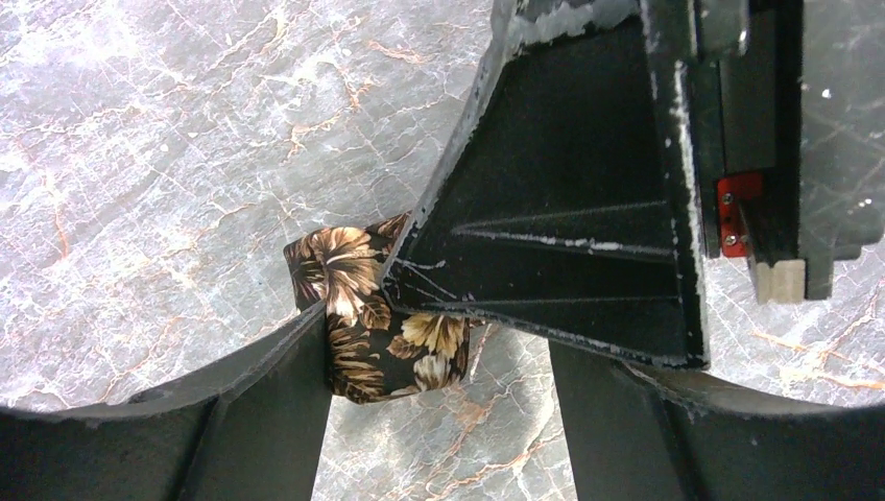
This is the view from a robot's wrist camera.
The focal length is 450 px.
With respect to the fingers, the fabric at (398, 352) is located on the left.
